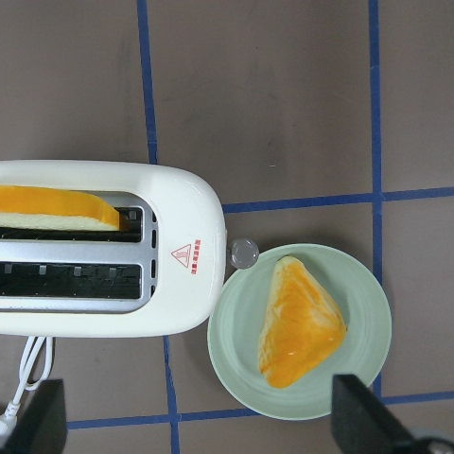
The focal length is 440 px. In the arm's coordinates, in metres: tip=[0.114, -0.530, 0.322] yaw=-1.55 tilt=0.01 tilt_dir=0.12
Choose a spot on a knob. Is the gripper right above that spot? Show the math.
Knob: at (243, 252)
Where the gripper would land: (180, 289)
Offset right in the image ≈ 0.050 m
Offset up in the image ≈ 0.024 m
Image right, in the arm's axes = (cos(yaw), sin(yaw)) = (cos(-1.55), sin(-1.55)) = (0.021, -1.000)
Image up, in the arm's axes = (-sin(yaw), cos(yaw)) = (1.000, 0.021)
Move = offset right × image right + offset up × image up = 0.050 × (0.021, -1.000) + 0.024 × (1.000, 0.021) = (0.025, -0.049) m
Target = tip + move = (0.114, -0.530) + (0.025, -0.049) = (0.139, -0.579) m
Distance to move = √(0.025² + (-0.049)²) = 0.055 m
Lined up (within 0.02 m)? 0.055 ≥ 0.02, so no
